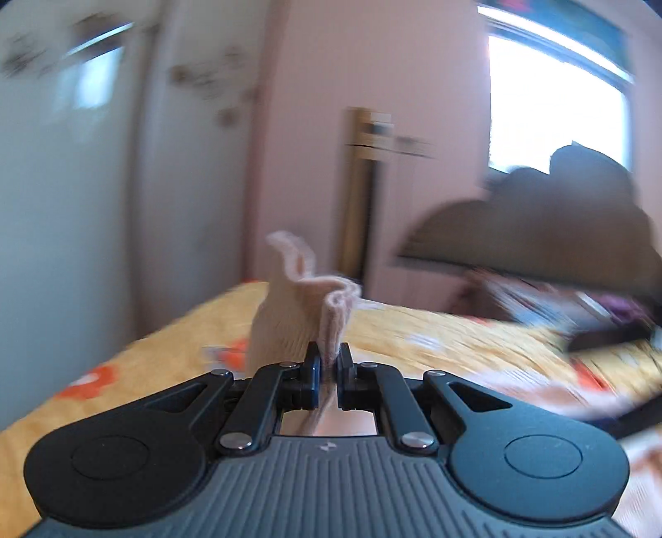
What's the distance to pixel (472, 97) from the camera position (feet)? Digits only. 3.9
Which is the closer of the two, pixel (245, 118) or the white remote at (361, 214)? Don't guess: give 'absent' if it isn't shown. absent
Find which of pixel (536, 186) and the bedspread at (435, 331) lies farther from the camera. Don't guess: give 'absent' if it isn't shown. pixel (536, 186)
